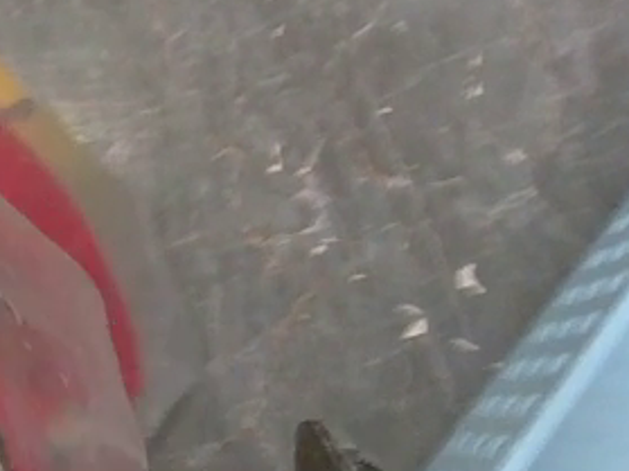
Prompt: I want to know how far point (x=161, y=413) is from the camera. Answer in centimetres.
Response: 31.7 centimetres, roughly.

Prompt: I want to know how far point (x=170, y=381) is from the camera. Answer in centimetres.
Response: 31.9 centimetres, roughly.

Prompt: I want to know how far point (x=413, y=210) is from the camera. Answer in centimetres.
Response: 34.4 centimetres, roughly.

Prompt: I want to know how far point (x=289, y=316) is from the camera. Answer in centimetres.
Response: 33.0 centimetres, roughly.

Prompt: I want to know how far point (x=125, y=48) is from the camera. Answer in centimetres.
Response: 33.2 centimetres, roughly.

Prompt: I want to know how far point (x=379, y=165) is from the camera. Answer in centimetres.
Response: 34.4 centimetres, roughly.

